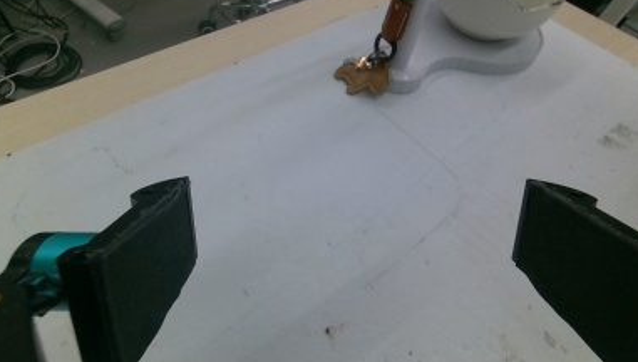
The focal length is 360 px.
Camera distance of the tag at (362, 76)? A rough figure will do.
35 centimetres
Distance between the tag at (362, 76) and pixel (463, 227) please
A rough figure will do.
17 centimetres
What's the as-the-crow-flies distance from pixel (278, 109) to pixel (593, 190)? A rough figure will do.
29 centimetres
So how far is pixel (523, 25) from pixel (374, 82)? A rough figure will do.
17 centimetres
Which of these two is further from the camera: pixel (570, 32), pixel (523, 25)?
Pixel (570, 32)
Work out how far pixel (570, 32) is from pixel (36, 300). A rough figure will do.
59 centimetres
